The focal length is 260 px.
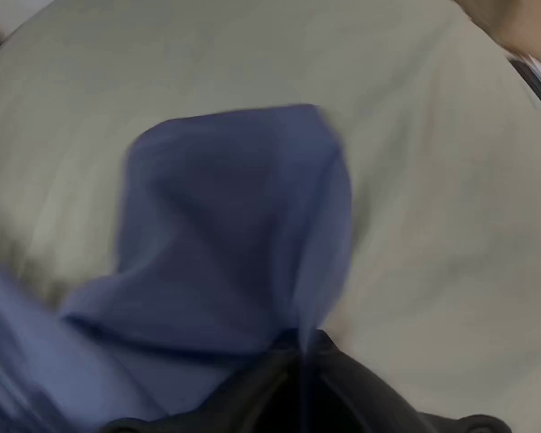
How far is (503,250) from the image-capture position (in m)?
0.109

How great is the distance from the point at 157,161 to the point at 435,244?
0.160 m

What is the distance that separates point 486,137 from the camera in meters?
0.137

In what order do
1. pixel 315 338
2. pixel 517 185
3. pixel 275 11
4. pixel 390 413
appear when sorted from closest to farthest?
1. pixel 390 413
2. pixel 315 338
3. pixel 517 185
4. pixel 275 11

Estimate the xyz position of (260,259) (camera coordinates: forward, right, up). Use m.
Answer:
(0.130, -0.005, -0.022)

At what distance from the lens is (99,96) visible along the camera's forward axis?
0.167 meters

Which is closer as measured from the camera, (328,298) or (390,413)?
(390,413)

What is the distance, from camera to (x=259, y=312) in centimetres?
12.0

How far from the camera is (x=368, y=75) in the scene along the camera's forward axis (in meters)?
0.156

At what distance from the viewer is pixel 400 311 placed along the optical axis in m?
0.104

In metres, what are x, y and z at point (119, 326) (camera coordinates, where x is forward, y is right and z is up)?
(0.116, -0.083, -0.058)

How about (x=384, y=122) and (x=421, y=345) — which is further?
(x=384, y=122)

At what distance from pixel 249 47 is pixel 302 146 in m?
0.103

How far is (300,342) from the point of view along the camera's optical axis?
0.092 metres

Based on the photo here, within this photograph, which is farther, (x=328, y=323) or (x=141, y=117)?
(x=141, y=117)

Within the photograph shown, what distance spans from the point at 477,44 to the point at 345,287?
1.072ft

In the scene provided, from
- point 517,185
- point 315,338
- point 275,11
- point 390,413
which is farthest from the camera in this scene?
point 275,11

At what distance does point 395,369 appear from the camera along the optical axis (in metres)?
0.095

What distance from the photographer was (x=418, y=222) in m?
0.118

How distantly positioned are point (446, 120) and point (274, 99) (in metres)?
0.118

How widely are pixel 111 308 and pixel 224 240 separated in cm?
7.4

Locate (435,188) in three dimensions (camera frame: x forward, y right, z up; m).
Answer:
(0.124, 0.093, 0.017)

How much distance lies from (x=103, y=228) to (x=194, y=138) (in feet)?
0.237
